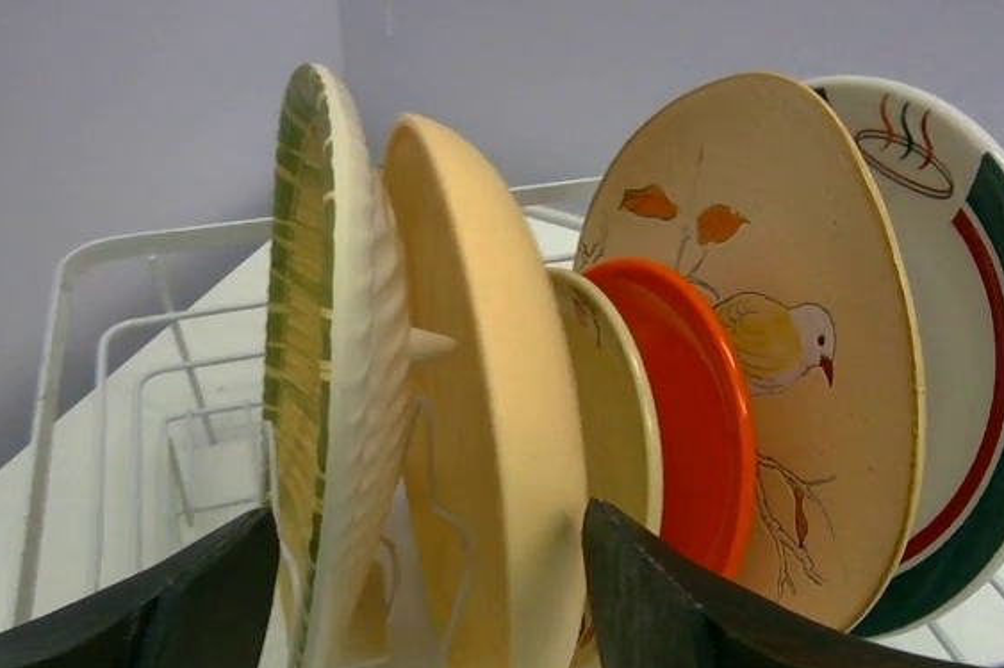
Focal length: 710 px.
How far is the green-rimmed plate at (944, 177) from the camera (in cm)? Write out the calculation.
True size ~ 14.7 cm
Opposite edges: (911, 88), (953, 607)
Apparent size = sqrt((953 - 911)**2 + (607 - 88)**2) = 521 px
Distance from the camera = focal length * true size / apparent size = 710 * 14.7 / 521 = 20.0 cm
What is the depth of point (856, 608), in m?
0.193
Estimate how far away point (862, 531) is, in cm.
19.2
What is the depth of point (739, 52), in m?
0.420
